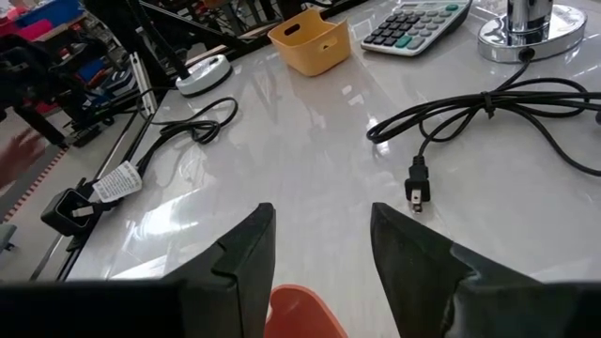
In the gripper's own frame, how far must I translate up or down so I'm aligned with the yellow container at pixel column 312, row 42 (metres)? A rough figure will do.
Move the gripper 0.07 metres up.
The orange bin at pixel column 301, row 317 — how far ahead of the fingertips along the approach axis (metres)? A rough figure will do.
Around 0.05 metres forward.
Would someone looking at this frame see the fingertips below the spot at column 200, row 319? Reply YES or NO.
NO.
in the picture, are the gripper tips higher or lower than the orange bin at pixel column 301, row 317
In the picture, the gripper tips appear higher than the orange bin at pixel column 301, row 317.
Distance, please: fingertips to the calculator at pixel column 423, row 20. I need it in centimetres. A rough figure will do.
45 centimetres away.
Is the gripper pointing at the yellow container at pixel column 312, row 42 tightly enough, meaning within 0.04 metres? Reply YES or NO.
NO
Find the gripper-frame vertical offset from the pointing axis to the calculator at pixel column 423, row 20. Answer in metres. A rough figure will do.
It's 0.10 metres up in the gripper's frame.
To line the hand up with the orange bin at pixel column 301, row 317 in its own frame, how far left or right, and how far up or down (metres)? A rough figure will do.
The gripper should go 0.01 metres left and 0.09 metres down.
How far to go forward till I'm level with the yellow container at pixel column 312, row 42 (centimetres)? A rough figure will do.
40 centimetres along the approach axis.
